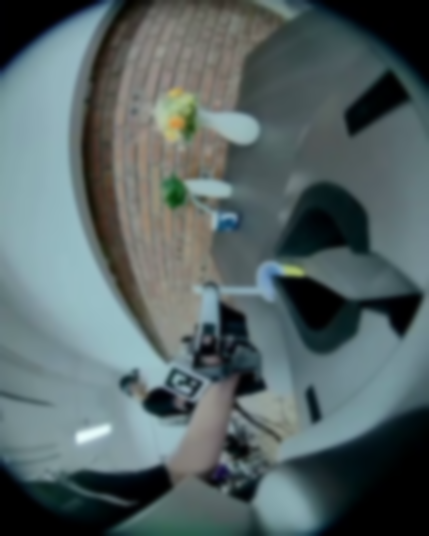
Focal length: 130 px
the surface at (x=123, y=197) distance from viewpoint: 50.4 cm
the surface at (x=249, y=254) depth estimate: 43.0 cm
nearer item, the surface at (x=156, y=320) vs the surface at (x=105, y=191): the surface at (x=105, y=191)
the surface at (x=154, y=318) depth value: 124.4 cm
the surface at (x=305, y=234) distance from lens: 7.5 cm
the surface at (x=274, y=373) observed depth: 30.2 cm
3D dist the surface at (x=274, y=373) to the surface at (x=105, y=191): 101.7 cm
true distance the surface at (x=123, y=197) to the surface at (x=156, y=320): 123.6 cm
